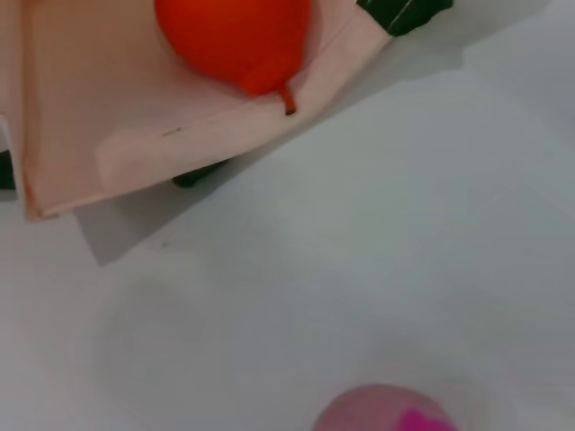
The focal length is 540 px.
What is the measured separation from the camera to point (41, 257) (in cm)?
31.9

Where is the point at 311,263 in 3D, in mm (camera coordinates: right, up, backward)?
(10, -25, -293)

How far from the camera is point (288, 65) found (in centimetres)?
30.2

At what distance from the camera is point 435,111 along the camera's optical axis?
1.028ft

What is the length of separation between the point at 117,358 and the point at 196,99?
14.9 centimetres

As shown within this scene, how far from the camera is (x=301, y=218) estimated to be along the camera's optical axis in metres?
0.303

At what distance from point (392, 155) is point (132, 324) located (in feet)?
0.561

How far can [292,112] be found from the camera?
31.4cm

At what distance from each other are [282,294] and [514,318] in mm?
116

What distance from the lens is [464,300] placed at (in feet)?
0.898

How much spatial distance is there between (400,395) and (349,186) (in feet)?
0.372

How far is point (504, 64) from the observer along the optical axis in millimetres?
318

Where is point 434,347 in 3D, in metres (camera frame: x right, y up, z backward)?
(0.069, -0.064, -0.268)

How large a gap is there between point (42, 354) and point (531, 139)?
290 millimetres

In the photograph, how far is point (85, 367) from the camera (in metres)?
0.292

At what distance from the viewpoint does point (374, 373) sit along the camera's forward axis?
0.879 feet

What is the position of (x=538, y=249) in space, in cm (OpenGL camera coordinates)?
(12.4, -1.6, -27.7)

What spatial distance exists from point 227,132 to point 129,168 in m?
0.057
